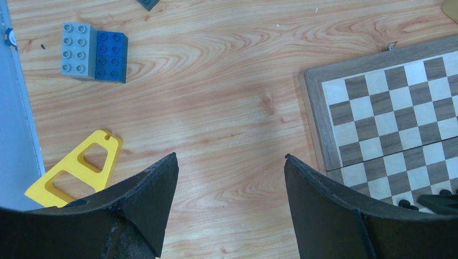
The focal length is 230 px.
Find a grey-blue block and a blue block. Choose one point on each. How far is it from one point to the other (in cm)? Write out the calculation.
Grey-blue block: at (78, 32), depth ≈ 28.3 cm
Blue block: at (110, 64), depth ≈ 30.3 cm
Offset in the image plane ≈ 4.4 cm
Depth offset = 30.3 - 28.3 = 2.0 cm
Total distance = √(offset in the image plane² + depth offset²) = √(4.4² + 2.0²) = 4.8 cm
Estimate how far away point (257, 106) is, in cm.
33.9
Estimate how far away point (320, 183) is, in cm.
9.7
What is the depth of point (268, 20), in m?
0.34
